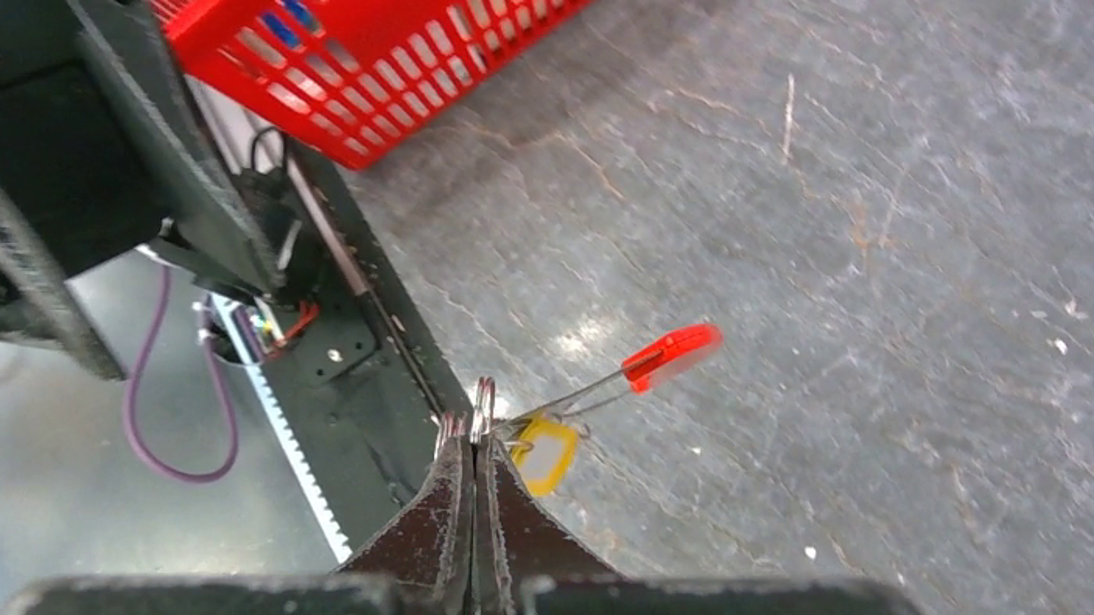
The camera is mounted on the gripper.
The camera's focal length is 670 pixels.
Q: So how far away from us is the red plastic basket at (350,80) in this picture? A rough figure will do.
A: About 0.46 metres.
